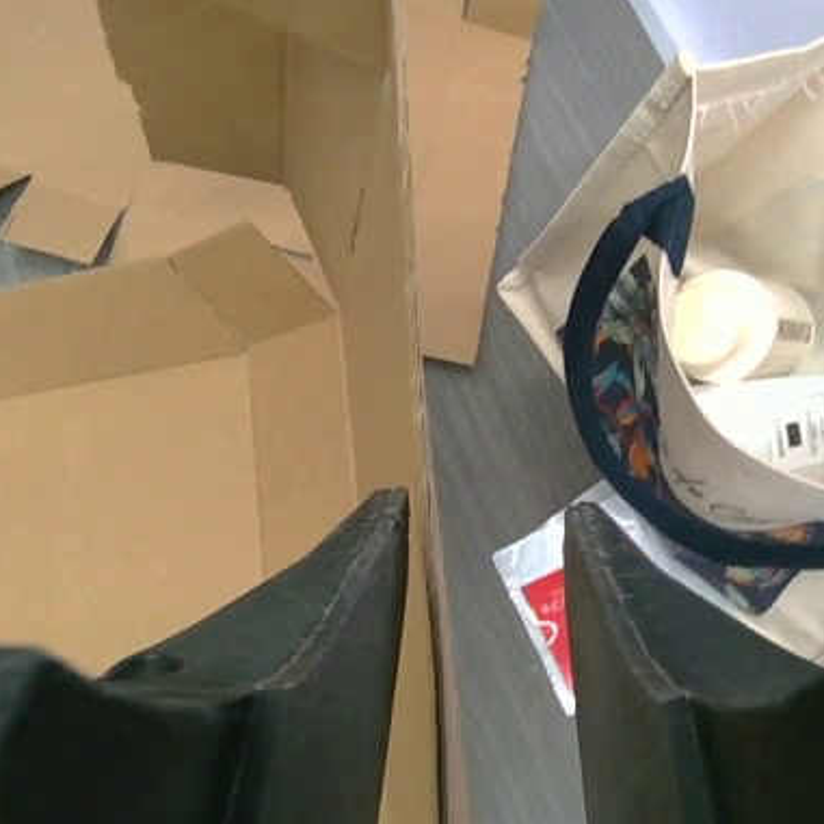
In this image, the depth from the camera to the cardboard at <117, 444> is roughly 0.425m.
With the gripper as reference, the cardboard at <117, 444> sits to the left.
